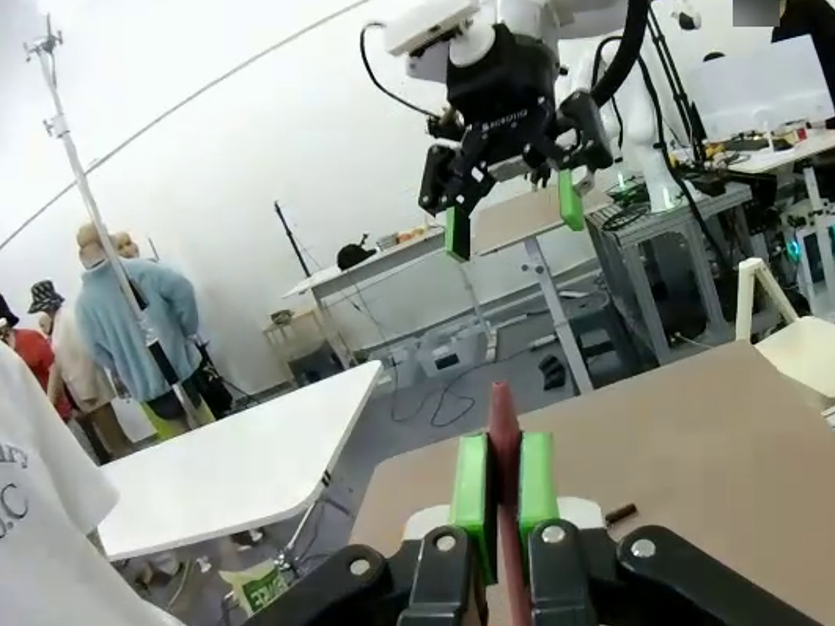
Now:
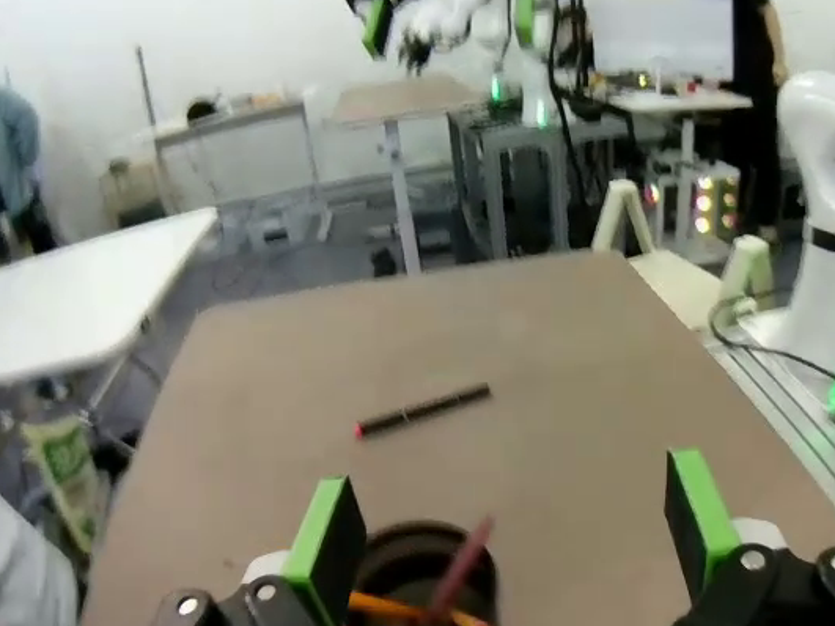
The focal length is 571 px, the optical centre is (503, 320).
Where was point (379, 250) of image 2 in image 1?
[546, 359]
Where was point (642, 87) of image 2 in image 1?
[756, 145]
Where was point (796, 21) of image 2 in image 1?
out of view
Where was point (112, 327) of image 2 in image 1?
[297, 486]
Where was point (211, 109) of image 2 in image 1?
[360, 250]
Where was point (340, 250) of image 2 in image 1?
[510, 365]
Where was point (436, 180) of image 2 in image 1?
[589, 278]
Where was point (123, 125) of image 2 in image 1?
[277, 278]
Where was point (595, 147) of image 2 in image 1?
[727, 216]
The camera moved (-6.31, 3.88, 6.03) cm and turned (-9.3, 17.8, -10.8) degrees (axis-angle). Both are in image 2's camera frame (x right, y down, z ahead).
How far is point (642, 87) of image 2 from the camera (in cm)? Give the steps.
Same point in image 1: (756, 145)
Lens distortion: too large to triangulate
Depth by eye ≈ 244.6 cm
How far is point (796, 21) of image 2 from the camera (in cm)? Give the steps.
Same point in image 1: out of view, so can't triangulate
Depth by eye ≈ 299.2 cm
